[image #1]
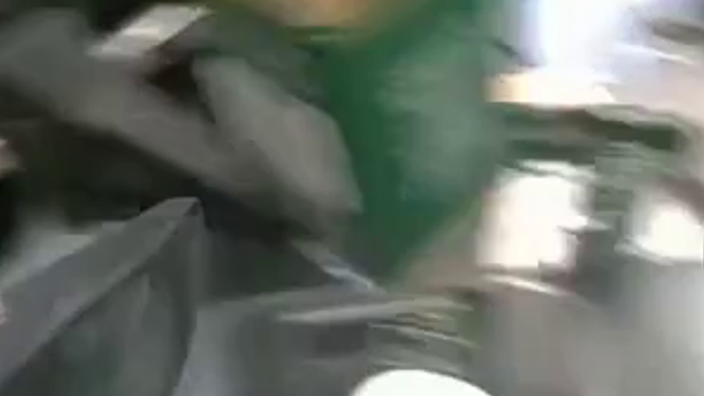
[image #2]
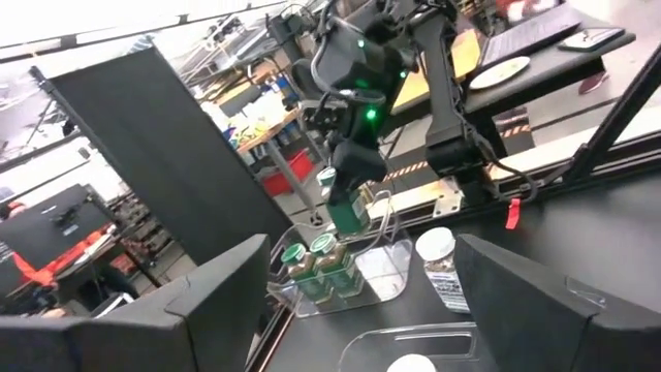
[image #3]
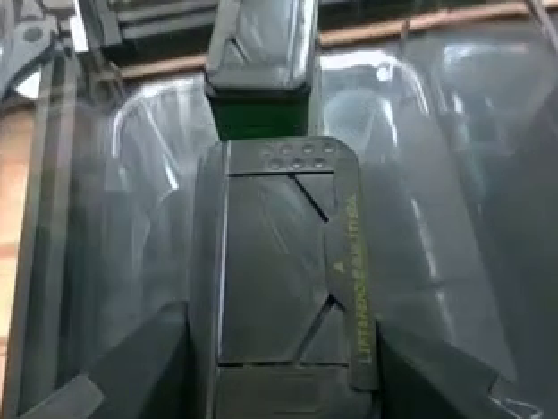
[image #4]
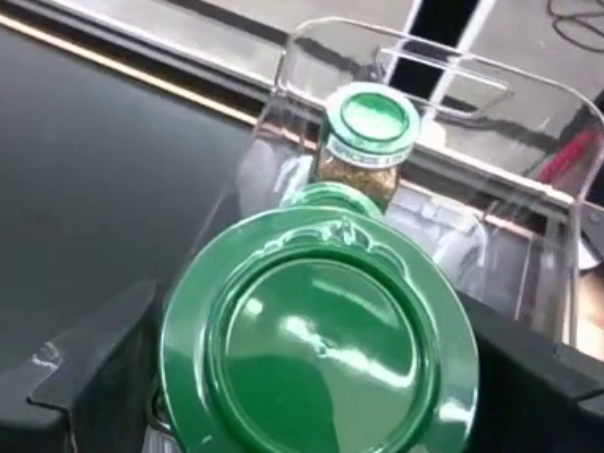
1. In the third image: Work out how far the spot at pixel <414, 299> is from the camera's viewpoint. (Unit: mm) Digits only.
223
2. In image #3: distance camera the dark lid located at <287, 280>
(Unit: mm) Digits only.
94
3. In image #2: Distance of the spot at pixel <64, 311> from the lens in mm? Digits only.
2199
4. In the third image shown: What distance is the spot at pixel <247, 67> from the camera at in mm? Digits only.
174
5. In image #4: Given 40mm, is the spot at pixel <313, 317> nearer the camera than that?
No.
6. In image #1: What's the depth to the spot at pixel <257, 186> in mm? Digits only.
166
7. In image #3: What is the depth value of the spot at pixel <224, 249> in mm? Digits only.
97
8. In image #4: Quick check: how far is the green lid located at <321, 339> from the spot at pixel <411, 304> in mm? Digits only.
15
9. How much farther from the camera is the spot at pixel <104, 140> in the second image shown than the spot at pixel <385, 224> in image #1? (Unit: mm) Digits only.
1230
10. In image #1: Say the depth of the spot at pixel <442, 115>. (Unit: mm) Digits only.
155
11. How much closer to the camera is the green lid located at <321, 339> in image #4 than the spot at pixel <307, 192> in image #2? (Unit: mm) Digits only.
3111
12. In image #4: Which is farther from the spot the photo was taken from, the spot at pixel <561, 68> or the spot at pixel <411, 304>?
spot at pixel <561, 68>
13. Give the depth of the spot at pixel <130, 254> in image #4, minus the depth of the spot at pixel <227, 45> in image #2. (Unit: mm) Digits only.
-4090
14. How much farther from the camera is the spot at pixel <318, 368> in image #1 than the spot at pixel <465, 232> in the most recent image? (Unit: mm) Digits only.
92
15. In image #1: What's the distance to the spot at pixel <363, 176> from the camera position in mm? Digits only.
156
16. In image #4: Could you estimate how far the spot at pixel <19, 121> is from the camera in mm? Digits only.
350
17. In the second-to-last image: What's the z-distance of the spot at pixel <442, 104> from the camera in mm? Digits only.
270
